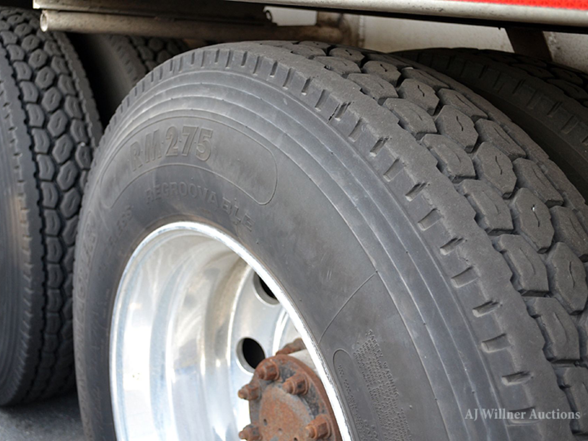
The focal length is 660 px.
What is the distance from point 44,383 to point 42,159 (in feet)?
2.61

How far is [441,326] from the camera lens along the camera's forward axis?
31.7 inches

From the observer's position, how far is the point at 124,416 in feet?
5.16

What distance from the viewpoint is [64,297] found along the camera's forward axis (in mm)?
2048

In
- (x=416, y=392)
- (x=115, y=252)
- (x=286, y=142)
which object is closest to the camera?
(x=416, y=392)

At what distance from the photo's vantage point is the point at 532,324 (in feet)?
2.61

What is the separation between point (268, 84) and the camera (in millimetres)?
1090

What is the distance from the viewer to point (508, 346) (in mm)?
776

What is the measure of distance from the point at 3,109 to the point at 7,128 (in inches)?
2.7

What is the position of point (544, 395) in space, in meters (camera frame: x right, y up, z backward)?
(0.29, -0.21, -0.78)

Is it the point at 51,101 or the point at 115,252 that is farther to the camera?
the point at 51,101

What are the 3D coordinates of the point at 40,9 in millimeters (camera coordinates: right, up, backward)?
(-973, 807, -2499)

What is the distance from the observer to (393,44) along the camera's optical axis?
85.3 inches

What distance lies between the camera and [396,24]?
7.04ft

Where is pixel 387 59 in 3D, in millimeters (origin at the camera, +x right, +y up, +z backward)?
(167, 289, -1183)

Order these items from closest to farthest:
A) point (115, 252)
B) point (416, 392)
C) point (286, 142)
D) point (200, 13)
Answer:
point (416, 392) → point (286, 142) → point (115, 252) → point (200, 13)

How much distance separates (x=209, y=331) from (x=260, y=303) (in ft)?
0.49

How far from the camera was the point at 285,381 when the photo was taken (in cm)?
125

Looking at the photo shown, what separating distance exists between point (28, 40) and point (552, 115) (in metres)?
1.69

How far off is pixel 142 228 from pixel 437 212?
713mm

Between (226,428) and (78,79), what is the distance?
1.25 metres

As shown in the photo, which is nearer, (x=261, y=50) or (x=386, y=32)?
(x=261, y=50)

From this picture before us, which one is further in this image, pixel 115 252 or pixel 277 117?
pixel 115 252
